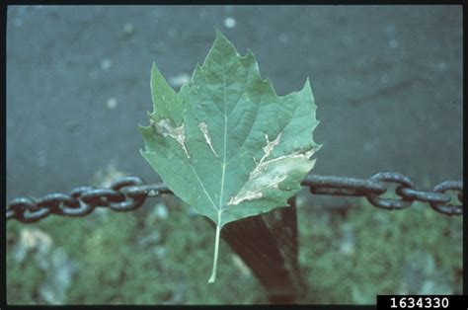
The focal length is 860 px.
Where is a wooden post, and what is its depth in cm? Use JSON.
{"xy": [270, 251], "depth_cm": 101.2}
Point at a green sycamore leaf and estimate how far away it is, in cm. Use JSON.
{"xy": [230, 137], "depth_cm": 78.1}
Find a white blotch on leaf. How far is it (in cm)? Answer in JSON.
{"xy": [269, 172], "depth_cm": 78.1}
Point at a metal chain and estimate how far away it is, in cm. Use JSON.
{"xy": [318, 184], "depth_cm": 85.3}
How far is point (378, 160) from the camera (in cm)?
149.0
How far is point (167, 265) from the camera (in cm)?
145.4
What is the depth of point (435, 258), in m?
1.40
